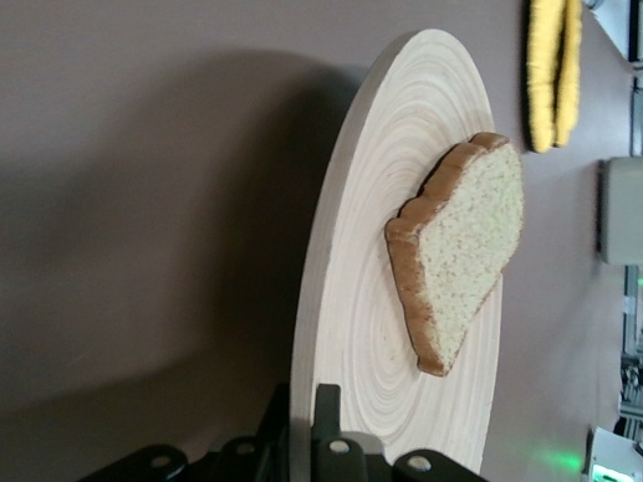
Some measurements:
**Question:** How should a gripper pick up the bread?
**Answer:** It should grip the bread gently, since squeezing hard could crush or tear it.

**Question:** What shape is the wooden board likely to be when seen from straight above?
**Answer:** It looks round, though the camera's angle makes it appear as an oval.

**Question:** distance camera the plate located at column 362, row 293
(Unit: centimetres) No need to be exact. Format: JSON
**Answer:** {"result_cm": 23}

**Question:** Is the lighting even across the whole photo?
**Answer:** No, a dark shadow falls across the table on the left while other areas are brighter.

